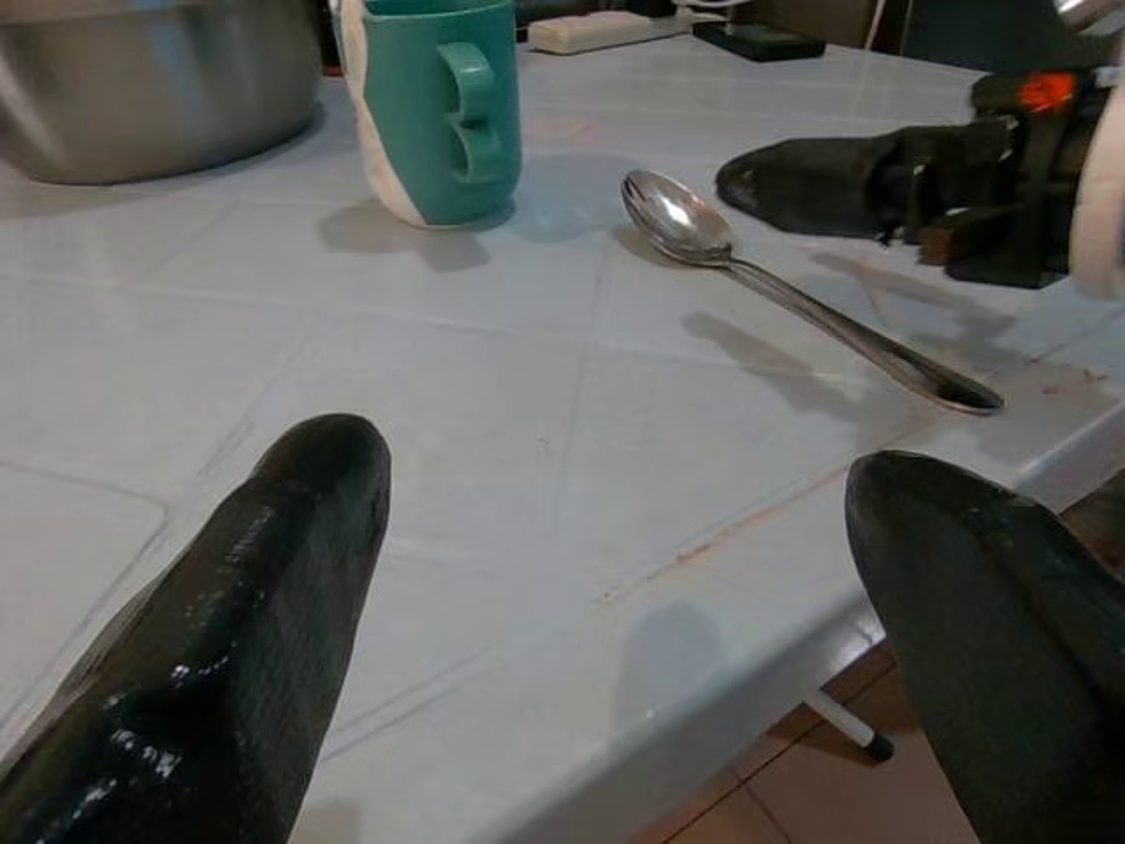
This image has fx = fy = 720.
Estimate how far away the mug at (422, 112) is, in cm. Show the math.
Actual span ≈ 7.1 cm
Endpoints: (356, 116), (519, 107)
Span in pixels = √((519 - 356)² + (116 - 107)²) = 163 px
Depth = focal length · actual span / span in pixels = 720 · 7.1 / 163 = 31.4 cm
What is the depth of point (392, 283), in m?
0.30
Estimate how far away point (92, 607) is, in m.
0.17
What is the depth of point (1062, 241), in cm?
18.3
